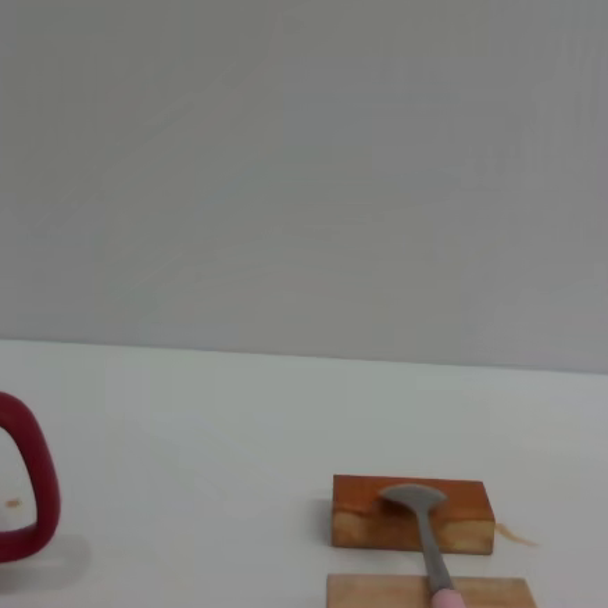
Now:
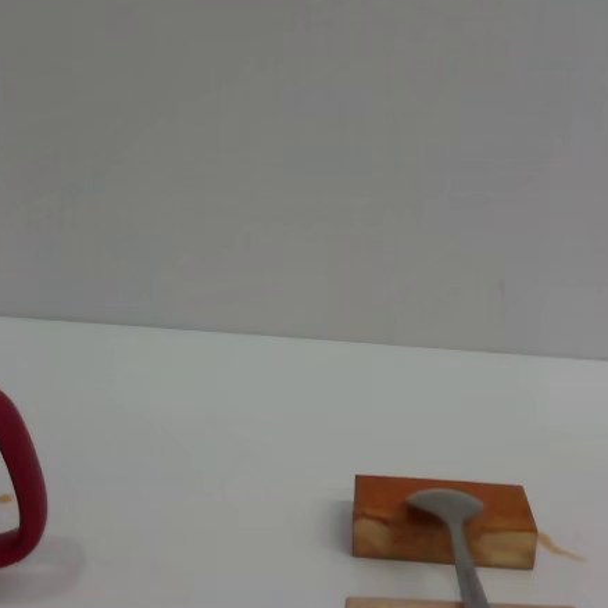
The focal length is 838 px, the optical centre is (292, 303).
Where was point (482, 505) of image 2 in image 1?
[445, 497]
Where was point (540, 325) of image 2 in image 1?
[501, 338]
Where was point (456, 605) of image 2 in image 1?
[422, 579]
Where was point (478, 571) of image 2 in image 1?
[443, 555]
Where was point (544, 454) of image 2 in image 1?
[504, 455]
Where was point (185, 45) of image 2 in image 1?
[171, 84]
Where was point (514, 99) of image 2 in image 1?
[472, 132]
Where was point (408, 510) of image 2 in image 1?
[381, 503]
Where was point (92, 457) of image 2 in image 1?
[91, 464]
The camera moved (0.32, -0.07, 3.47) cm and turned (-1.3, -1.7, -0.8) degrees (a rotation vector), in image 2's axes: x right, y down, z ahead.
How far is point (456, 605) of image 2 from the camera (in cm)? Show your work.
Match in image 1: (422, 579)
Lens distortion: small
Without the rotation = (422, 579) rotated by (1.3, 1.7, 0.8) degrees = (443, 561)
Parallax in y = 561 - 605 = -44 px
Pixels from centre = 561 - 303 = 258 px
Depth = (focal length * move down - pixels from centre * move ahead) / parallax = (838 * (-0.07) - 258 * 3.47) / (-44) = (-58.66 - 895.26) / (-44) = -953.92 / (-44) = 21.7 cm
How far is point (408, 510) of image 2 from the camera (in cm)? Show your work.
Match in image 1: (381, 503)
Lens distortion: small
Without the rotation = (381, 503) rotated by (1.3, 1.7, 0.8) degrees = (403, 485)
Parallax in y = 485 - 510 = -25 px
Pixels from centre = 485 - 303 = 182 px
Depth = (focal length * move down - pixels from centre * move ahead) / parallax = (838 * (-0.07) - 182 * 3.47) / (-25) = (-58.66 - 631.54) / (-25) = -690.2 / (-25) = 27.6 cm
